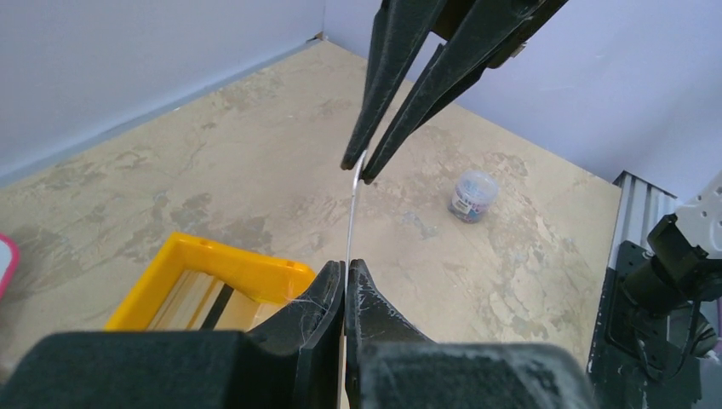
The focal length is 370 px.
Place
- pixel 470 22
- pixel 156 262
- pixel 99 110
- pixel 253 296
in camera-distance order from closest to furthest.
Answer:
pixel 470 22, pixel 156 262, pixel 253 296, pixel 99 110

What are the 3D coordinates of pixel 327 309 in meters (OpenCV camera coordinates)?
(-0.010, 0.025, 0.092)

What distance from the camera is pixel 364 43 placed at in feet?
2.737

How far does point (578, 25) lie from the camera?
0.589 m

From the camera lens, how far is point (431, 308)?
1.459 feet

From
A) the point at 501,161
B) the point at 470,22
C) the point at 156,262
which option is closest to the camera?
the point at 470,22

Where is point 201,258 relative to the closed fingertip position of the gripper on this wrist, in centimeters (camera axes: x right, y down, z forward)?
(-15.9, 2.6, 22.0)

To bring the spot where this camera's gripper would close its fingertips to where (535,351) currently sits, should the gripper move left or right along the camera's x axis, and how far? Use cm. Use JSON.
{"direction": "right", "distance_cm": 2.3}

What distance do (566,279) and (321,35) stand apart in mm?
755

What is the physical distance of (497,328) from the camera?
0.444 m

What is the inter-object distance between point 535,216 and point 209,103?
57.7 cm

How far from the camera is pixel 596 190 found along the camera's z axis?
0.663m

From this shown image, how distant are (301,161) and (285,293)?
247mm

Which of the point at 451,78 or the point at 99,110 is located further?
the point at 99,110

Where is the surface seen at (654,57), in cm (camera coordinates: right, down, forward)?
(44.8, -23.4, 56.3)

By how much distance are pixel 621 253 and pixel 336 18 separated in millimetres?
746

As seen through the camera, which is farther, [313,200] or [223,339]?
[313,200]

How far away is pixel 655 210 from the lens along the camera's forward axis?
644 millimetres

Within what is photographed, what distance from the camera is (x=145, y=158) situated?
0.520 metres

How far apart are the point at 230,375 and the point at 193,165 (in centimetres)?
55.6

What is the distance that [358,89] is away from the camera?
0.741 meters

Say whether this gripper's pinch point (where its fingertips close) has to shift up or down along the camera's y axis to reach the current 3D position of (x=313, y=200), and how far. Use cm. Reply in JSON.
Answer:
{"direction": "up", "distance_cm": 3.6}

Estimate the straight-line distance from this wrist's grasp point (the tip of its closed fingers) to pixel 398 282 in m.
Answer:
0.323

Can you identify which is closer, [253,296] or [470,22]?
[470,22]

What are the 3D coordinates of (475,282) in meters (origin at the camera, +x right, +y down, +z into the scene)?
(0.144, 0.098, 0.482)

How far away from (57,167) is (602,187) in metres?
0.872

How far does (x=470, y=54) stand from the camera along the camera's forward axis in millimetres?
116
